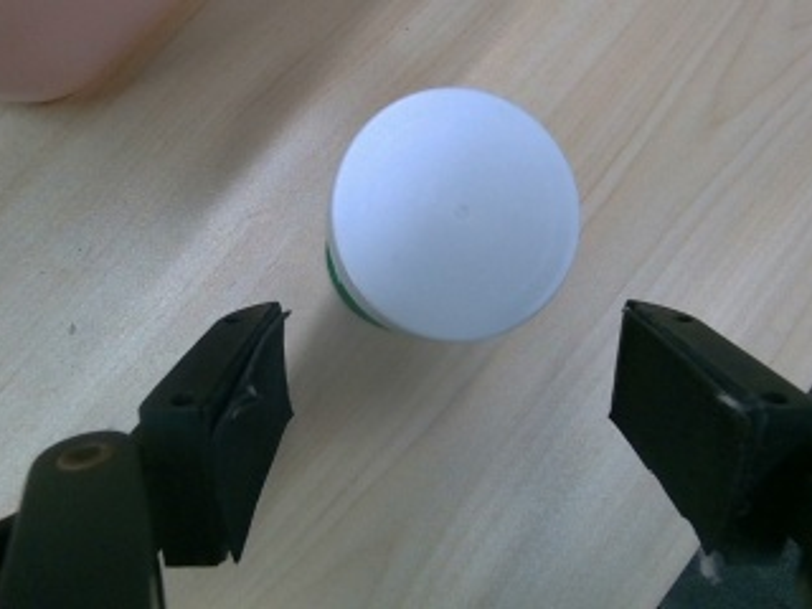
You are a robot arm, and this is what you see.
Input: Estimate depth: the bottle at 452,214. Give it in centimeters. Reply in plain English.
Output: Looking through the camera, the bottle at 452,214 is about 8.5 centimeters away.
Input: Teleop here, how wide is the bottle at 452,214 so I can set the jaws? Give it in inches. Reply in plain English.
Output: Side to side, the width of the bottle at 452,214 is about 1.6 inches.
